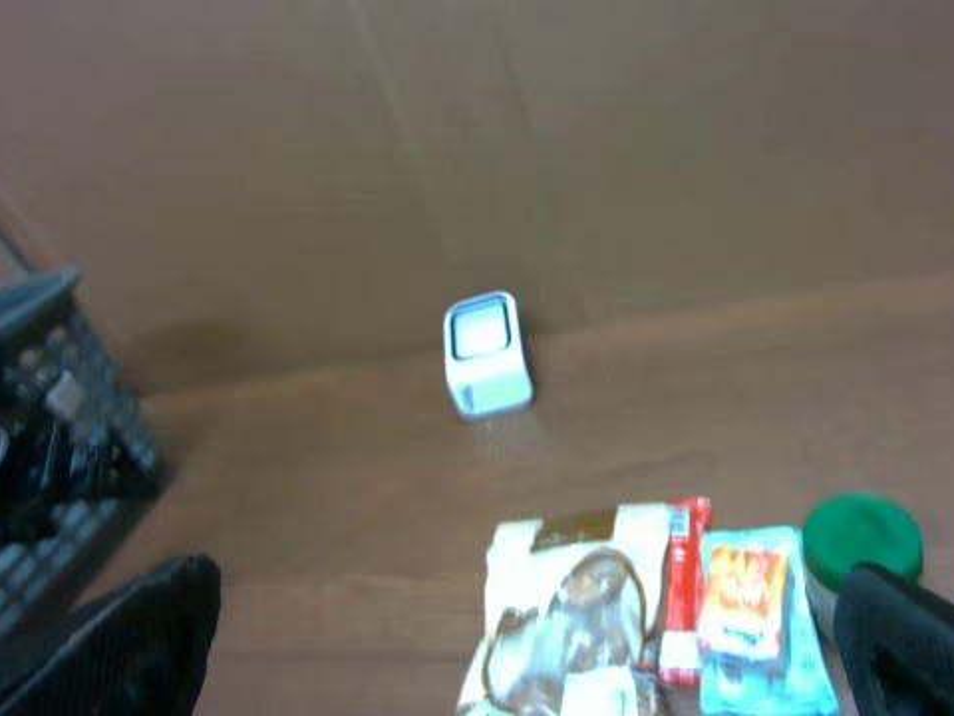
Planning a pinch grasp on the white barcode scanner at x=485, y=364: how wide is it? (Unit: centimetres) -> 9 cm
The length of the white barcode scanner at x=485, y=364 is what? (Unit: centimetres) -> 14 cm
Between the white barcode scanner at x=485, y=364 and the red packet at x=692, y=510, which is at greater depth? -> The white barcode scanner
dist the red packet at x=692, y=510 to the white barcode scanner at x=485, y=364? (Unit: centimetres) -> 28 cm
